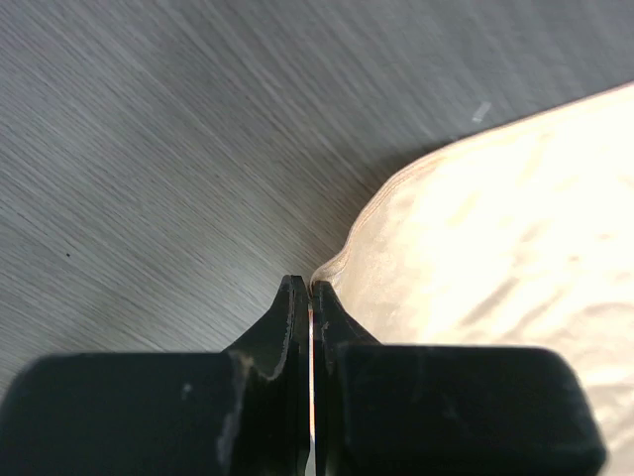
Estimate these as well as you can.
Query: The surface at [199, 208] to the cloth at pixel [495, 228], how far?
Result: distance from the surface at [199, 208] to the cloth at pixel [495, 228] is roughly 16.0 centimetres
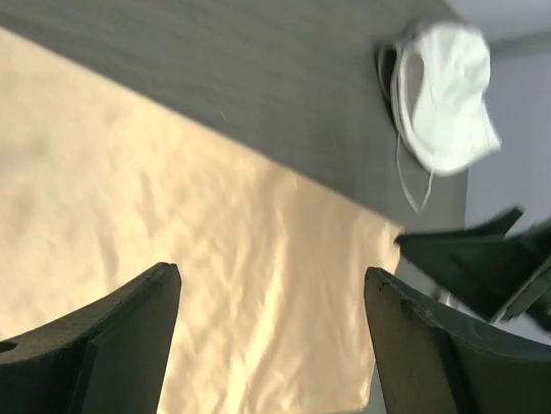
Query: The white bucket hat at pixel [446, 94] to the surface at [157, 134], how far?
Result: distance from the white bucket hat at pixel [446, 94] to the surface at [157, 134] is roughly 43.0 centimetres
